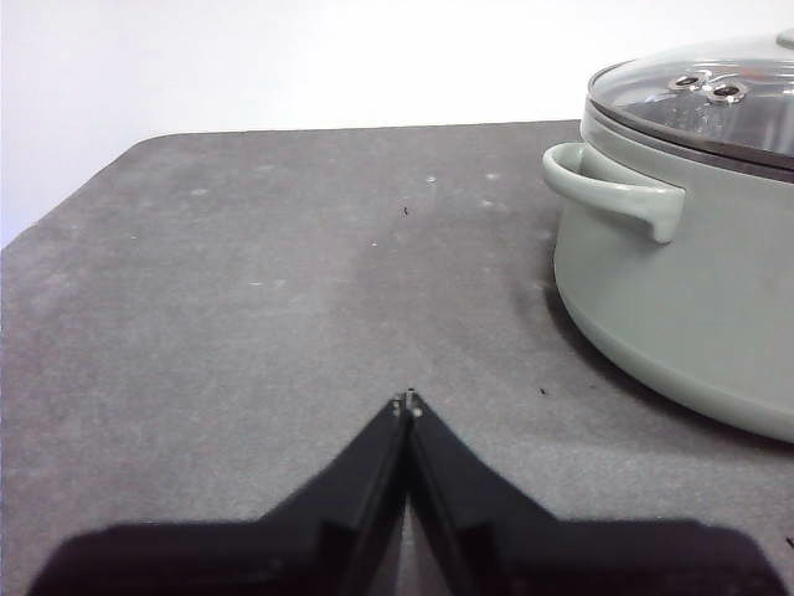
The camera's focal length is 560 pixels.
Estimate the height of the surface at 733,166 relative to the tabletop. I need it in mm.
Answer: 132 mm
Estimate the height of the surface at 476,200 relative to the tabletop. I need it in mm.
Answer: 0 mm
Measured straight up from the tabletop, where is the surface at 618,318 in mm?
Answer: 45 mm
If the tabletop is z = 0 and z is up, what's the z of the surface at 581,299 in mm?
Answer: 38 mm
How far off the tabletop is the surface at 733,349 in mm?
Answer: 59 mm
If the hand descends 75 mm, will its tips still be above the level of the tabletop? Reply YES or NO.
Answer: YES
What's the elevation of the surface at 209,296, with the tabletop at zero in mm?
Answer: 0 mm
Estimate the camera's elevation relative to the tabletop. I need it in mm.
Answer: 211 mm
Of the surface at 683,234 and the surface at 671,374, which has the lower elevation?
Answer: The surface at 671,374
